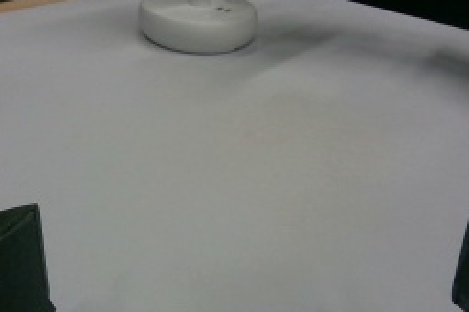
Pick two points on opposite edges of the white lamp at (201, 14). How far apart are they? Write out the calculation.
Physical size ≈ 10.9 cm
Endpoints: (140, 14), (255, 14)
Size in the image = 255 - 140 = 115 px
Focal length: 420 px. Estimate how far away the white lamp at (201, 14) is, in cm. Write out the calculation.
Depth = focal length × physical size / size in the image = 420 × 10.9 / 115 = 39.8 cm
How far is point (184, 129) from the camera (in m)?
0.289
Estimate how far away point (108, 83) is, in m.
0.331
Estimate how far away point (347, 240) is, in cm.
21.7
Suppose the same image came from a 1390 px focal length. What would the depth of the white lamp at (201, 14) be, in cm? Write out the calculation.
Depth = focal length × physical size / size in the image = 1390 × 10.9 / 115 = 131.7 cm
